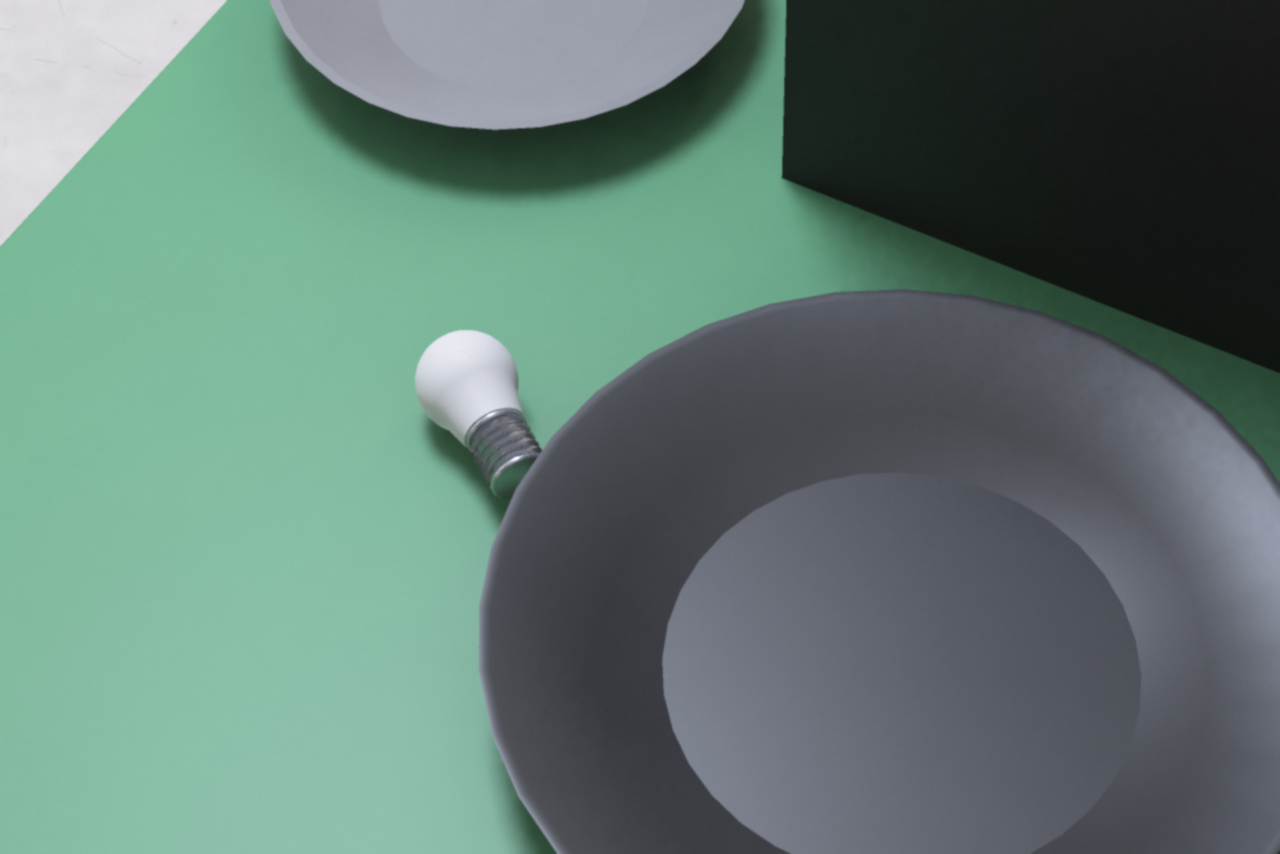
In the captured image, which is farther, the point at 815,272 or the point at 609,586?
the point at 815,272

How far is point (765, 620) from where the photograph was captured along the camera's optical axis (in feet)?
2.325

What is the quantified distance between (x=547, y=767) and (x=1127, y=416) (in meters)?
0.179

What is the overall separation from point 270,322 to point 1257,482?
26.8 centimetres

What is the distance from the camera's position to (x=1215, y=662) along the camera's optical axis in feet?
2.265

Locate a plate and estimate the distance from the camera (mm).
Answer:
[891,597], 712 mm

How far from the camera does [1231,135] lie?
27.52 inches

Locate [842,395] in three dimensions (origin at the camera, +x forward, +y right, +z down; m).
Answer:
(0.739, 0.053, -0.008)

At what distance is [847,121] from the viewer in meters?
0.769

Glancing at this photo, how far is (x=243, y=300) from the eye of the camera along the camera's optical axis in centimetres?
77.9

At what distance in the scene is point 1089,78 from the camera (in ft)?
2.327

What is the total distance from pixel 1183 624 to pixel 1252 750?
0.043 meters

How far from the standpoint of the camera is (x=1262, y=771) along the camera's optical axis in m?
0.662

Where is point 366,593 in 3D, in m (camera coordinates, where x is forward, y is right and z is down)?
(0.721, -0.070, 0.042)

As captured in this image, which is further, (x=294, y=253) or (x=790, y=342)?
(x=294, y=253)

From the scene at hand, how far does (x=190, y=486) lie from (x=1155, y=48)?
27.2 centimetres

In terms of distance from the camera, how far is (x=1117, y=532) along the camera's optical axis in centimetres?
71.8
